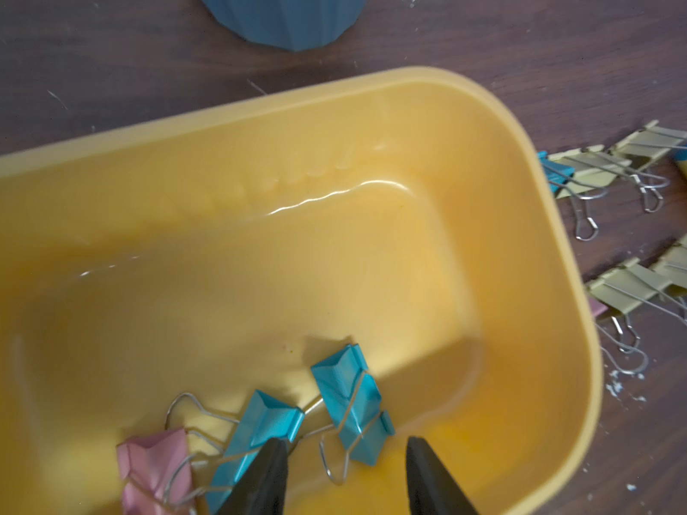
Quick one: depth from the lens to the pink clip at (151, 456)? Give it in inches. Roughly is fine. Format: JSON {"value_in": 5}
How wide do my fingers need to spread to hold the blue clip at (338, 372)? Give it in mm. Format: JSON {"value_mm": 28}
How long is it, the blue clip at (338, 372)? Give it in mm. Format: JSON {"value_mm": 54}
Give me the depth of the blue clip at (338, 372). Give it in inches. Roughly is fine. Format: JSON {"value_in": 6}
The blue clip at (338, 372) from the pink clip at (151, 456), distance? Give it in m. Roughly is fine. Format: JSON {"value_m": 0.09}
